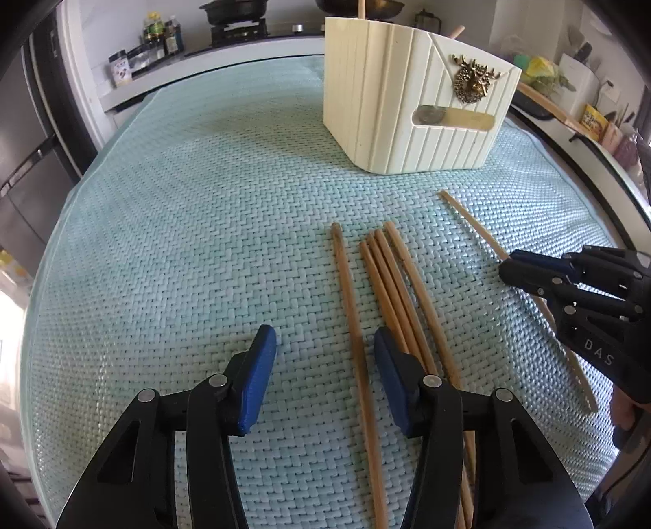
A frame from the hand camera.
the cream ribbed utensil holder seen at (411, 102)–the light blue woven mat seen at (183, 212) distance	190 mm
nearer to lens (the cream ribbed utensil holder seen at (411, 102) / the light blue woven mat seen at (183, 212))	the cream ribbed utensil holder
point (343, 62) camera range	151 mm
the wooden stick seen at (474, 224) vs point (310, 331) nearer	point (310, 331)
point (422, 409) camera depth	67 mm
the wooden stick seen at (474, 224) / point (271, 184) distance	163 mm
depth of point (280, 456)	94 mm
